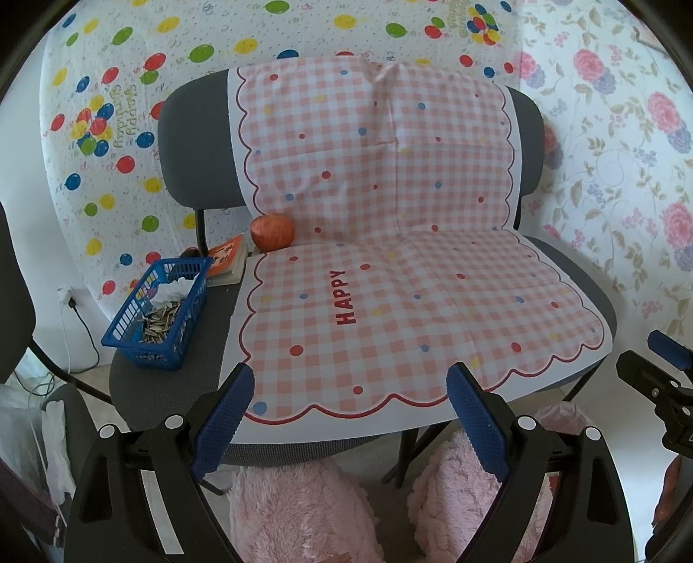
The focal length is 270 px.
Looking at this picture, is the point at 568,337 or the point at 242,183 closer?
the point at 568,337

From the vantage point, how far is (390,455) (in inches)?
23.76

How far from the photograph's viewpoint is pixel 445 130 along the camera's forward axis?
414 millimetres

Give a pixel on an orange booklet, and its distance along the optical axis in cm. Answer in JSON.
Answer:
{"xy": [225, 255], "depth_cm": 40.8}

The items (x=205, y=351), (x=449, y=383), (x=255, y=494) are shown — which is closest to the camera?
(x=449, y=383)

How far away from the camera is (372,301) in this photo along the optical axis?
0.34 m

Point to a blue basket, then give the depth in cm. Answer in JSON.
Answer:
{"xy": [158, 312], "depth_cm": 28.9}

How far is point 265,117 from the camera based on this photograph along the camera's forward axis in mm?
366

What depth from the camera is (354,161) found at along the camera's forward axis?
0.42m

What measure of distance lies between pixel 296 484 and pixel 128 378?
9.61 inches

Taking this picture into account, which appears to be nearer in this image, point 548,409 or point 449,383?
point 449,383

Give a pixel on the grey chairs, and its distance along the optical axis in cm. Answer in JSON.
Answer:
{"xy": [576, 277], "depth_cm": 38.8}

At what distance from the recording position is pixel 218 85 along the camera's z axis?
32.7cm

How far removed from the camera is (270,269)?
41.8 centimetres

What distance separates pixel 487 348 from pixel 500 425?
245 millimetres

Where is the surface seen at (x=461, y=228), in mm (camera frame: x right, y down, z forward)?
(249, -147, 536)

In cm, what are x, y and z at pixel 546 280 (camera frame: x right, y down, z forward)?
(35.8, -2.6, 38.6)

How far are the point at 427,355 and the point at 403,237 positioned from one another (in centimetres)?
28.3

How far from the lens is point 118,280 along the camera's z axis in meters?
0.54

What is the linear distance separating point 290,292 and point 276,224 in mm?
154

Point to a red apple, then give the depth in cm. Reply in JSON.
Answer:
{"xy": [273, 231], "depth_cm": 45.0}
